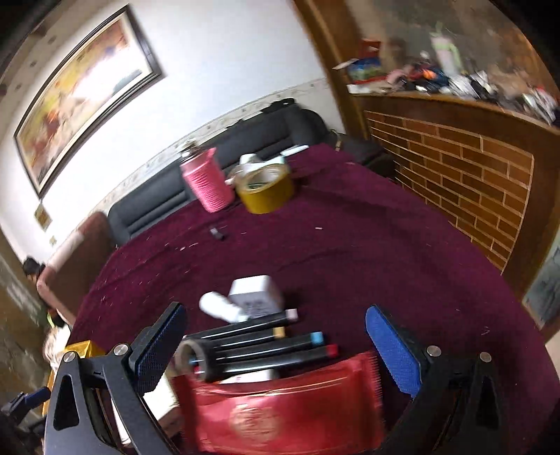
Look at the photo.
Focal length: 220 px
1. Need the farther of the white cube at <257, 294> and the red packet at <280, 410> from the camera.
the white cube
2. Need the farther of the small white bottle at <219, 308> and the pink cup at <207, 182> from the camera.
the pink cup
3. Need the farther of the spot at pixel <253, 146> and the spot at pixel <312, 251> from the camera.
the spot at pixel <253, 146>
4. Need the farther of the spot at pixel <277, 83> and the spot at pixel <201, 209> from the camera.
the spot at pixel <277, 83>
